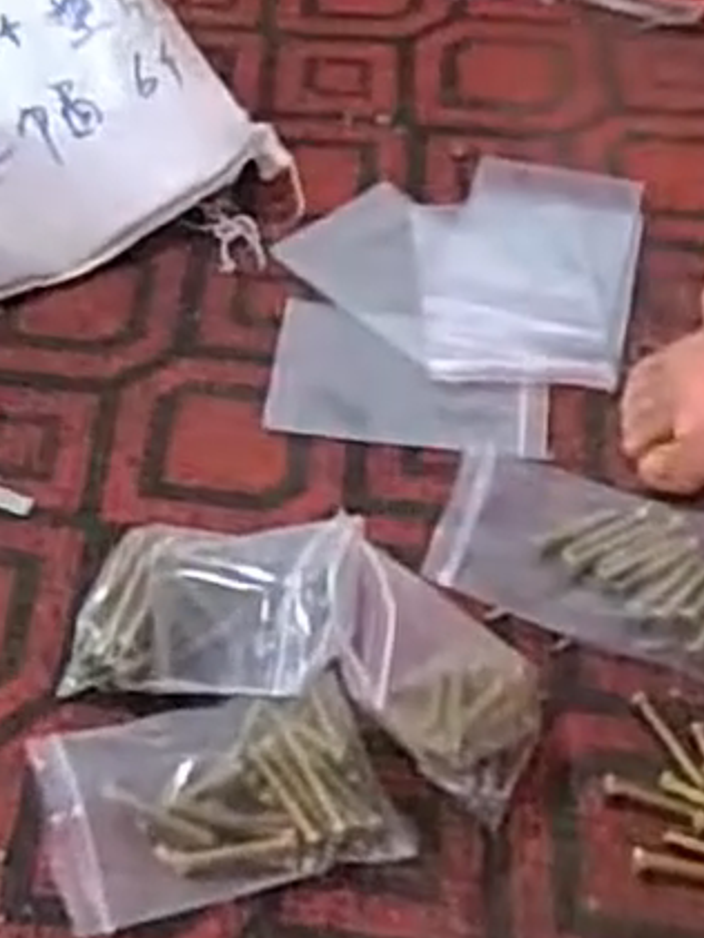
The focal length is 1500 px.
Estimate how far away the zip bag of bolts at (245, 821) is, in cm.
66.0
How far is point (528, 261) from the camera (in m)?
0.896
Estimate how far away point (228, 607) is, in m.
0.649
